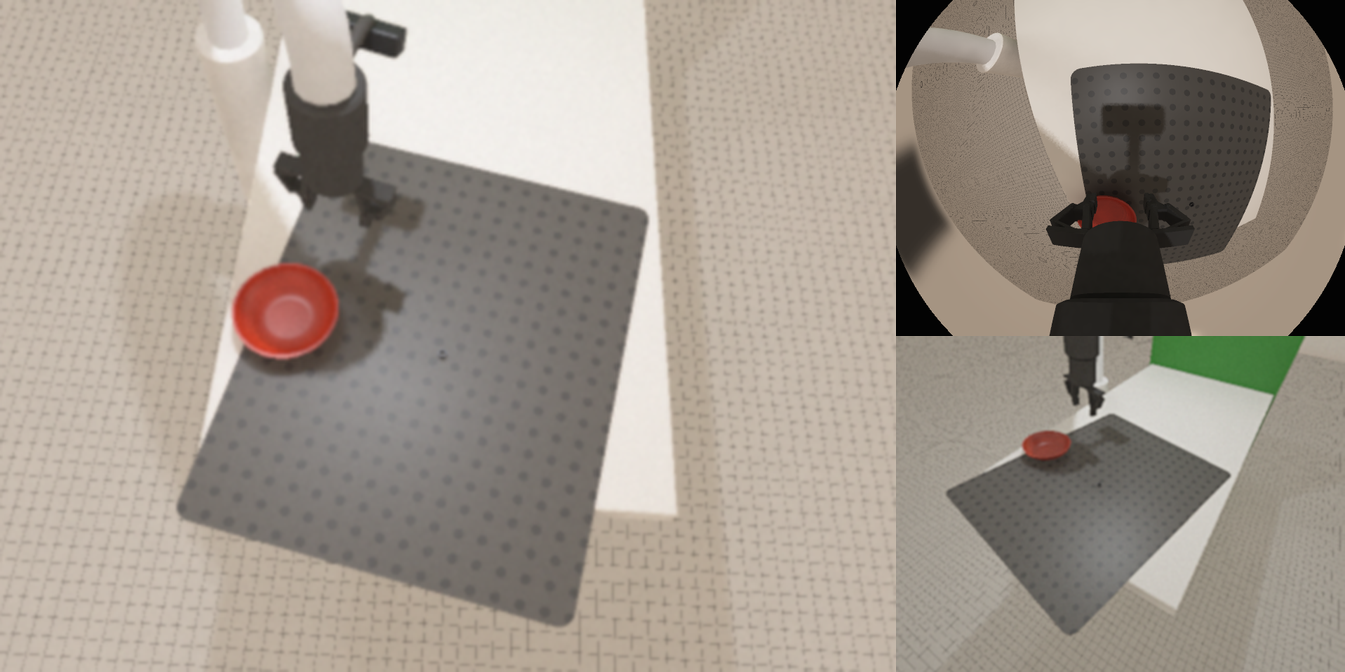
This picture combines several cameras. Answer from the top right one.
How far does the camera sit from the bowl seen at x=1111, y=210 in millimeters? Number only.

289

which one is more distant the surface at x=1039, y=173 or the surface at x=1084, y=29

surface at x=1039, y=173

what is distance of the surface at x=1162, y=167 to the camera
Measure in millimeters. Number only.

252

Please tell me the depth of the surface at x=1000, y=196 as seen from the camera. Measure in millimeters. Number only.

1189

